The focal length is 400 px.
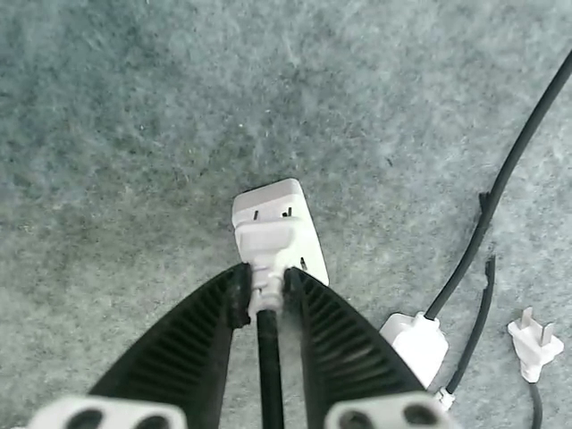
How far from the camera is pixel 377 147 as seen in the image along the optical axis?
16.9 centimetres

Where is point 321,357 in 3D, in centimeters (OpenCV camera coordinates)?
(0.6, 3.2, 9.2)

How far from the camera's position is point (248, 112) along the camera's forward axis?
15.8 centimetres

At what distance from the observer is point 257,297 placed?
12.3 centimetres

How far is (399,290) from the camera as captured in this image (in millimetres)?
203

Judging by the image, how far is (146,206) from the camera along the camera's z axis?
17.2 cm

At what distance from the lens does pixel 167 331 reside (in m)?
0.096

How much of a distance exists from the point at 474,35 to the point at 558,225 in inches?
4.02

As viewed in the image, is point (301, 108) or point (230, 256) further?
point (230, 256)

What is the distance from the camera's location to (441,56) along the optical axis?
154 millimetres

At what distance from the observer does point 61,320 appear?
0.195m

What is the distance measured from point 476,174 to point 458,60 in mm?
50

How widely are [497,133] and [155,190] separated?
0.478ft

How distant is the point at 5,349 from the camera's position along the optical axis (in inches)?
7.89

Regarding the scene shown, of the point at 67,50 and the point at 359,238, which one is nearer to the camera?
the point at 67,50

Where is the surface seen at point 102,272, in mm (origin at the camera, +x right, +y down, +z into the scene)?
(-88, 26, 185)

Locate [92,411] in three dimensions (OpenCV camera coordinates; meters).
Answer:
(-0.036, 0.035, 0.072)

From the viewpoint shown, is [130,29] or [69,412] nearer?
[69,412]

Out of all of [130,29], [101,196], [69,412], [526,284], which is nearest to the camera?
[69,412]

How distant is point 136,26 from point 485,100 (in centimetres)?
13.6

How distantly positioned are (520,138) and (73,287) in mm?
207

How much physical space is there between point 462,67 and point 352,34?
0.149 ft

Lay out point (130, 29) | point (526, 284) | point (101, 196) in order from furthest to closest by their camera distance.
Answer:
point (526, 284)
point (101, 196)
point (130, 29)
